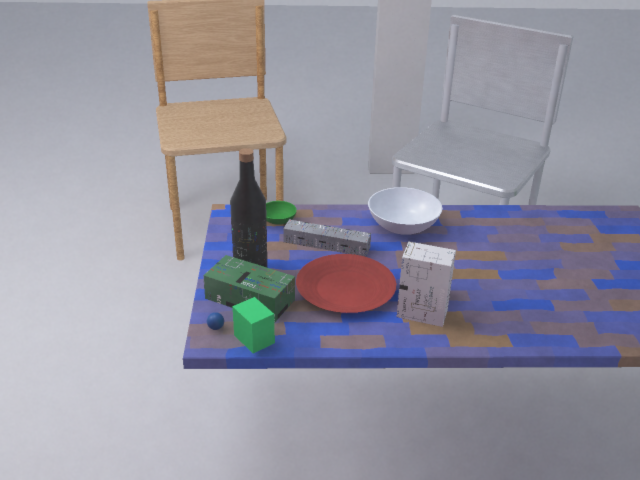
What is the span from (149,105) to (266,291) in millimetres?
2769

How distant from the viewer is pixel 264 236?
1600 mm

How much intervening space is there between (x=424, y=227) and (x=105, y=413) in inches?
41.98

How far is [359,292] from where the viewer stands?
1610 millimetres

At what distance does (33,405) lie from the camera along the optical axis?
84.19 inches

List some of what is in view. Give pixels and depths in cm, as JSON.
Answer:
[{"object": "plate", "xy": [346, 283], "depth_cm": 163.7}]

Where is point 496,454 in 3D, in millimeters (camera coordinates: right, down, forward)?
(480, 583, 2018)

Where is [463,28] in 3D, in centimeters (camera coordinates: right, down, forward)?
(49.7, -73.3, 257.1)

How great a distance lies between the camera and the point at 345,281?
5.391 feet

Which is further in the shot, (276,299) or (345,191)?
(345,191)

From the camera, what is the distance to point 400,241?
1.794m

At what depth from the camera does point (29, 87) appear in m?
4.207

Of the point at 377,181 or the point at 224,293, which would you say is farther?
the point at 377,181

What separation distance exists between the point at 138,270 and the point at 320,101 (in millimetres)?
1782

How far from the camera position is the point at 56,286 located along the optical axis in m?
2.623

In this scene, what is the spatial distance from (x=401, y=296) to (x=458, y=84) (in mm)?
1385

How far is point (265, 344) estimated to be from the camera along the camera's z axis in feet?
4.765

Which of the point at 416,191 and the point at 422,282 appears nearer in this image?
the point at 422,282
